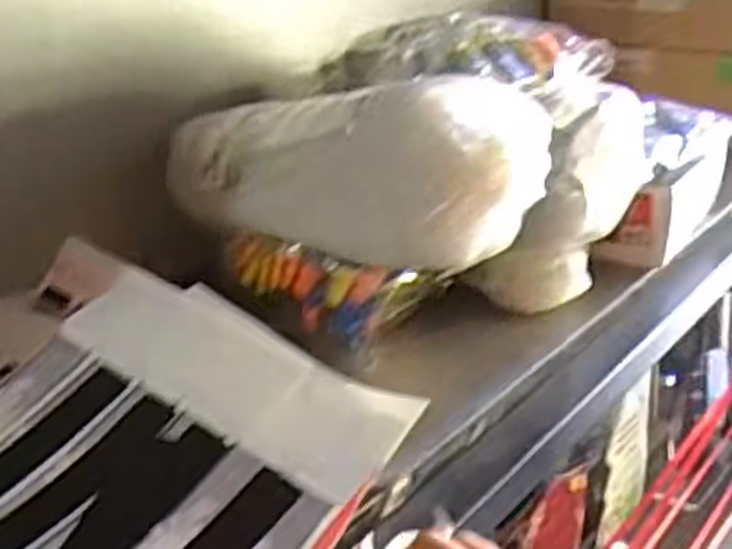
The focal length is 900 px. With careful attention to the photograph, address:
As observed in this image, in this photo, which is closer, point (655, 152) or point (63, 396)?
point (63, 396)

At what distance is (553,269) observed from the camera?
631 mm

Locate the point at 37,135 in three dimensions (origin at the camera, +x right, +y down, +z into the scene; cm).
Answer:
(-22.5, -9.6, 61.8)

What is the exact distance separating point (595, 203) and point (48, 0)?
1.297 ft

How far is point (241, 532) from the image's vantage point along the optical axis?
1.306 ft

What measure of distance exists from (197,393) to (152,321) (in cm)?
6.2

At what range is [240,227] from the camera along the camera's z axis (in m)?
0.593

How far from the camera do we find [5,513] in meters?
0.422

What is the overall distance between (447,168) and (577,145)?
0.135 meters

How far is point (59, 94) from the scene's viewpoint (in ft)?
2.052

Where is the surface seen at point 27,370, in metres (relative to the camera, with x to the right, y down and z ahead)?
(-0.185, 0.052, 0.493)

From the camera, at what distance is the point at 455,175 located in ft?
1.626

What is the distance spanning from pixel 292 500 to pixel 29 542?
0.389 feet

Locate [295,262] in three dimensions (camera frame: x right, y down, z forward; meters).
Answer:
(-0.046, -0.008, 0.591)

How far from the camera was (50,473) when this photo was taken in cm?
43.7

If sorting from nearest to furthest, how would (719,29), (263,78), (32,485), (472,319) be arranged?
(32,485) < (472,319) < (263,78) < (719,29)

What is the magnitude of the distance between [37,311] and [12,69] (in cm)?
17.2

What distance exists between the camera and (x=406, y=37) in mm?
663

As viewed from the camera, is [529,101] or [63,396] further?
[529,101]

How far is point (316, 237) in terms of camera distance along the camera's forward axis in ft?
1.791

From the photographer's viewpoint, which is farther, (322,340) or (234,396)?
(322,340)

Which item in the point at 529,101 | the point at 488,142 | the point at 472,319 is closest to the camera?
the point at 488,142

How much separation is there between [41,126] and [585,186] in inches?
14.65
